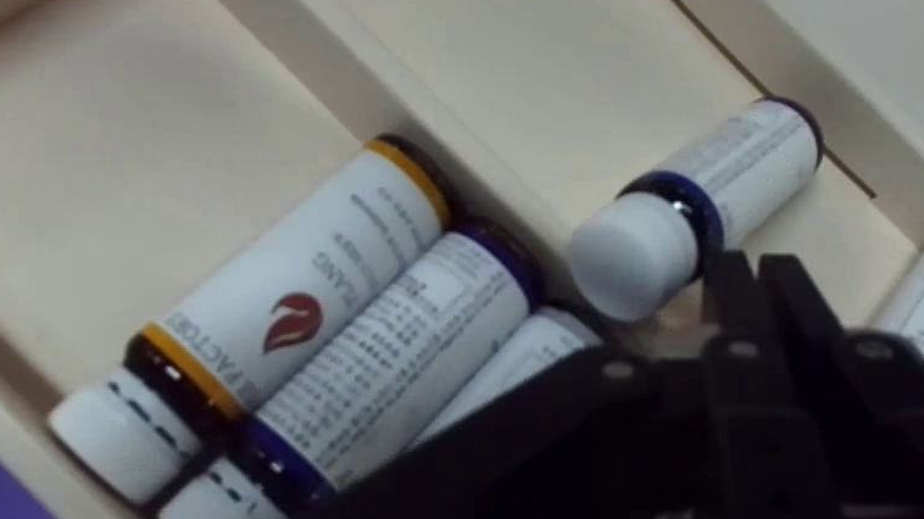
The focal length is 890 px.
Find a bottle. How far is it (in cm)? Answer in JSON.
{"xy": [215, 356], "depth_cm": 15.1}
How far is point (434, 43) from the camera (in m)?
0.209
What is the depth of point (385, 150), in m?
0.175
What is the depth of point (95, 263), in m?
0.169
